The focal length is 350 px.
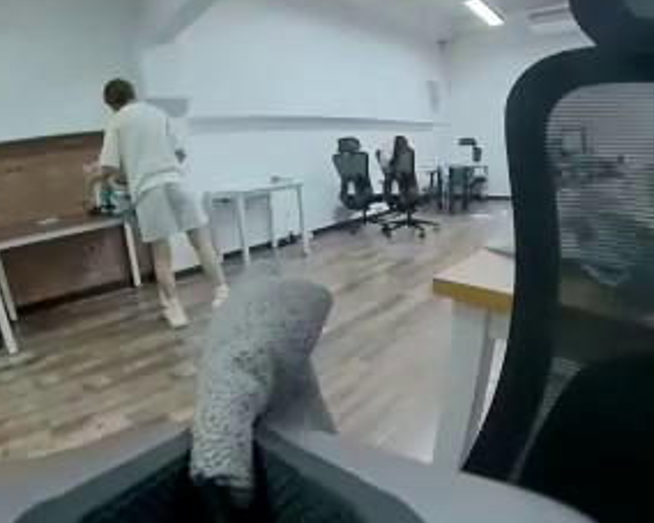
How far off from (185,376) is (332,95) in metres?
3.65

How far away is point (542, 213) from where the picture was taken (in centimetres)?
32.4

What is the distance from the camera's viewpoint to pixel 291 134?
3.72m

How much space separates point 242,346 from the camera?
0.11 meters

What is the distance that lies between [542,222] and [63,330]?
8.343 feet

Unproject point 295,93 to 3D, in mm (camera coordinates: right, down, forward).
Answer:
(-281, -1848, 3605)

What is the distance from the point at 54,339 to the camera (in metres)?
1.75

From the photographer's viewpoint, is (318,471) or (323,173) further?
(323,173)

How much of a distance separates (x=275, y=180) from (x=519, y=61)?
4.51 metres

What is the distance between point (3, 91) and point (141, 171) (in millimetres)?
1441

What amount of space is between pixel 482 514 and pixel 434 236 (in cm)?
406.6

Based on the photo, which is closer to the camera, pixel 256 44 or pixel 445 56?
pixel 256 44

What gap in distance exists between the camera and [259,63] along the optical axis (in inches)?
126.14

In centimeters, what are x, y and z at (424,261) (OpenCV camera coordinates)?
(85.6, 0.2, 310.8)

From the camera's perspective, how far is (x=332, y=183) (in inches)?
169.97

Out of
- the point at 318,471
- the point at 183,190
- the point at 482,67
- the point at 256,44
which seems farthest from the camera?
the point at 482,67

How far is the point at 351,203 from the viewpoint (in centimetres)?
434.2

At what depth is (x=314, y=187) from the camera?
410.5cm

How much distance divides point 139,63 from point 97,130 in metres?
0.67

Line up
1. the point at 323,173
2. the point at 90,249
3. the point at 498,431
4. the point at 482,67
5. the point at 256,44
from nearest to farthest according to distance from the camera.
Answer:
the point at 498,431
the point at 90,249
the point at 256,44
the point at 323,173
the point at 482,67

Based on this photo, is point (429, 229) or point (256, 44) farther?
point (429, 229)

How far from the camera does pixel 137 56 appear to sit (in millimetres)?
2295

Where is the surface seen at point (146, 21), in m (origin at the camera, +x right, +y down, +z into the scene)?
(-1.365, -1.980, 2.205)
